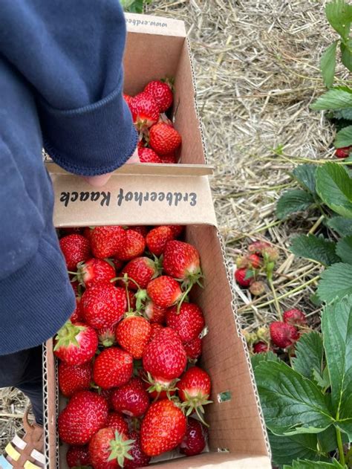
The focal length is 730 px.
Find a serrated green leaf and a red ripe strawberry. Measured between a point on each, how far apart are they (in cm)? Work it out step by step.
Serrated green leaf: pixel (290, 400), depth ≈ 60.4 cm
Red ripe strawberry: pixel (162, 428), depth ≈ 61.5 cm
Gap across the image ≈ 11.0 cm
Depth gap = 61.5 - 60.4 = 1.1 cm
Straight-line distance = √(gap across the image² + depth gap²) = √(11.0² + 1.1²) = 11.1 cm
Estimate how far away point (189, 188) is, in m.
0.635
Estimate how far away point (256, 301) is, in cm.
84.8
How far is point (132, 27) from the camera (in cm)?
81.0
